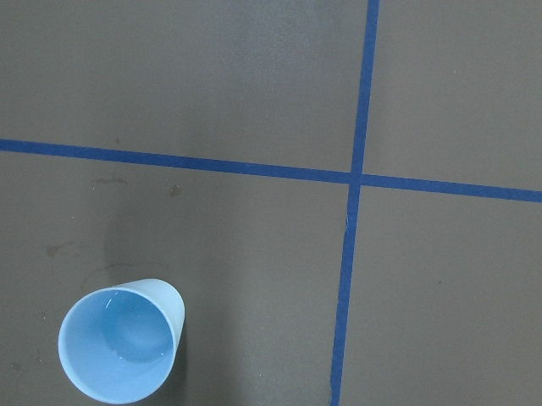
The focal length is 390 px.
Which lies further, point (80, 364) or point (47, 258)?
point (47, 258)

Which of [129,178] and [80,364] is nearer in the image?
[80,364]

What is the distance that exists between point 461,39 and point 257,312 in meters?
0.297

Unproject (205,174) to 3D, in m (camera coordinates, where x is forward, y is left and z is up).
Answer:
(0.336, 0.057, 0.023)

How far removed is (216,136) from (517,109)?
0.264m

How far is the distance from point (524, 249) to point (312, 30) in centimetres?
26.7

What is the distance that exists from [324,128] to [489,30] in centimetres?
16.8

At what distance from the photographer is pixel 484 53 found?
0.340 metres

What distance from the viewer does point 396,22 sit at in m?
0.338

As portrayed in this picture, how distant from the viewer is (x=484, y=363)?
0.344m

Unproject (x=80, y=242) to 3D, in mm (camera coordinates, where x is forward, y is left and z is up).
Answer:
(335, 163, -35)

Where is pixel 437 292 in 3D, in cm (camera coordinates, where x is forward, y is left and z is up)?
(34.2, -14.5, -8.0)

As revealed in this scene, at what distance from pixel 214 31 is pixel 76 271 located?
23.8 cm

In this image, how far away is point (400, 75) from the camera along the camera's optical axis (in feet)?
1.111

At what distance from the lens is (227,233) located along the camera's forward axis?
0.337 m

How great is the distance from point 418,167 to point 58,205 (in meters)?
0.313

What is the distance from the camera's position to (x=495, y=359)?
344 millimetres

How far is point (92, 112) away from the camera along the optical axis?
0.334m

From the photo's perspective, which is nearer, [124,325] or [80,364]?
[80,364]

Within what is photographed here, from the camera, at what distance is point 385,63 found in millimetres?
338

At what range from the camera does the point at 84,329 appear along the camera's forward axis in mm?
284
